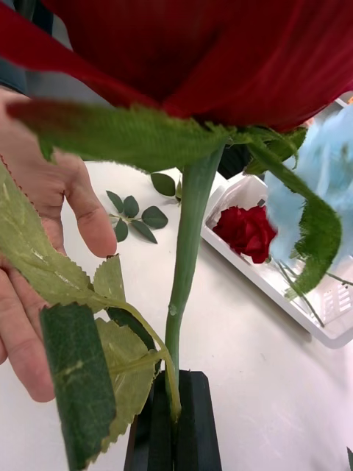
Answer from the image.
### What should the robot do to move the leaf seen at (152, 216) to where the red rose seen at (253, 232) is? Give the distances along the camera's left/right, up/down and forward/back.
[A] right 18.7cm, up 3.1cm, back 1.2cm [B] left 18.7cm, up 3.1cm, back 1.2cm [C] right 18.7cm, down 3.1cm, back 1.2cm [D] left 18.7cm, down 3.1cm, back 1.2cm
[C]

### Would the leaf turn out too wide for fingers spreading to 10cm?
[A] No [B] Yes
[A]

